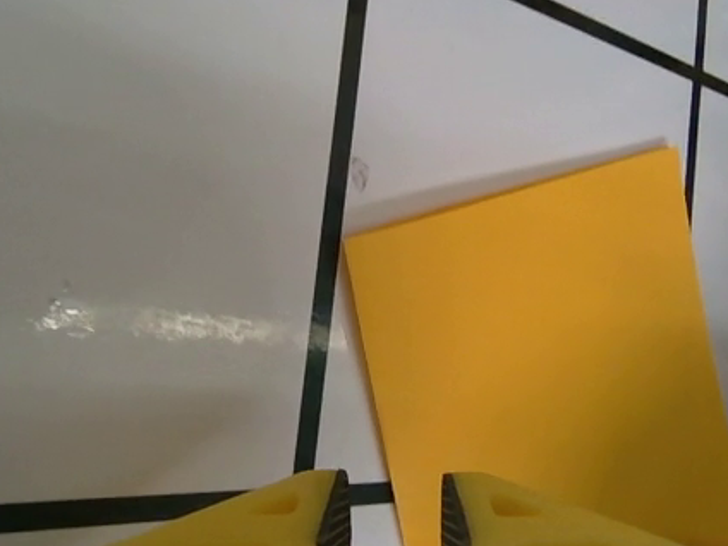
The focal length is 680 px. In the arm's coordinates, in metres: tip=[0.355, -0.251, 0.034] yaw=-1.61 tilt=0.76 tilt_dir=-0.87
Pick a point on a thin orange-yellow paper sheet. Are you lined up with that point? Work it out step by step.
Thin orange-yellow paper sheet: pixel (533, 323)
Where the gripper would land if lowered vertically: (312, 461)
Error right in the image ≈ 0.051 m
Error up in the image ≈ 0.021 m
Image right, in the arm's axes = (cos(yaw), sin(yaw)) = (cos(-1.61), sin(-1.61)) = (-0.039, -0.999)
Image up, in the arm's axes = (-sin(yaw), cos(yaw)) = (0.999, -0.039)
Move = error right * image right + error up * image up = 0.051 * (-0.039, -0.999) + 0.021 * (0.999, -0.039) = (0.019, -0.052) m
New position = tip + move = (0.355, -0.251) + (0.019, -0.052) = (0.374, -0.303) m
Length of the move = sqrt(0.019^2 + (-0.052)^2) = 0.055 m
Lined up (within 0.02 m)? 0.055 >= 0.02, so no
